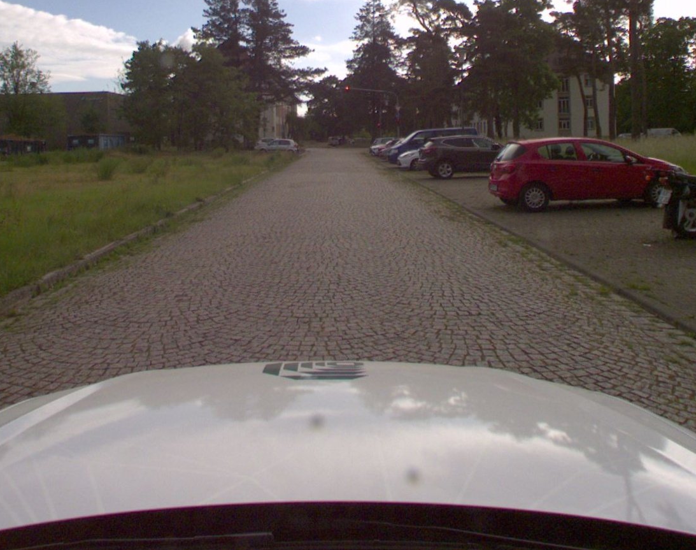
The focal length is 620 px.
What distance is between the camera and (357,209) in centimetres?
1323

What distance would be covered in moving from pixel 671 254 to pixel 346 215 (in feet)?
19.1

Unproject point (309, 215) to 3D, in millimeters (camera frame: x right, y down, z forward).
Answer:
(-776, -1153, 12303)

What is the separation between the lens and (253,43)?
2664 inches

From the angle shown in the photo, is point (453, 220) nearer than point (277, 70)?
Yes

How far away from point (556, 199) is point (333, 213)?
4492 mm

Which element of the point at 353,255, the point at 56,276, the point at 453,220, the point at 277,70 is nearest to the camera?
the point at 56,276

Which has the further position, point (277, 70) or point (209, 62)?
point (277, 70)

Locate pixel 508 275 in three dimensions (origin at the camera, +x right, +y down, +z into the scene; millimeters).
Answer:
(1748, -28, 7128)

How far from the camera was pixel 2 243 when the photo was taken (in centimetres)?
793

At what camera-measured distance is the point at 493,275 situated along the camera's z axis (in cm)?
723

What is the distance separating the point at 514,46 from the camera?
6216cm

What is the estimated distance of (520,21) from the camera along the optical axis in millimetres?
62168

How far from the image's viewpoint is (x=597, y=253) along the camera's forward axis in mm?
8480

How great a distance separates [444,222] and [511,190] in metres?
2.23

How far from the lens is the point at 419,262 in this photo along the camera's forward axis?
770cm

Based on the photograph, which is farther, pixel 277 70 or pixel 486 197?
pixel 277 70

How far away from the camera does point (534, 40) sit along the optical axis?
6183cm

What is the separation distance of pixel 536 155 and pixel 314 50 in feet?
216

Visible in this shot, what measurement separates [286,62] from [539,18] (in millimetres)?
30926

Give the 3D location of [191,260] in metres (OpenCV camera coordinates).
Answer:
(-2.10, -0.19, 8.32)

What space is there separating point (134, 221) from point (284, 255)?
3.93 meters

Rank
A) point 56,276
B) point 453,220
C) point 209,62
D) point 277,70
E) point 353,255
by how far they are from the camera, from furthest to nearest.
point 277,70 → point 209,62 → point 453,220 → point 353,255 → point 56,276
